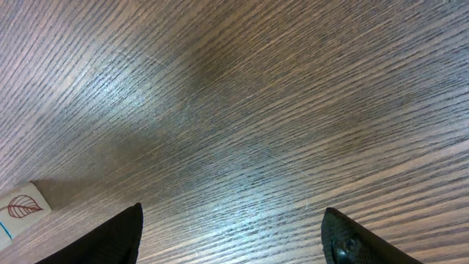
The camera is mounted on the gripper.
- TCP approach offset of the pale loose cube at pixel (20,207): 2.6 inches
- the pale loose cube at pixel (20,207) horizontal side vs hand: left
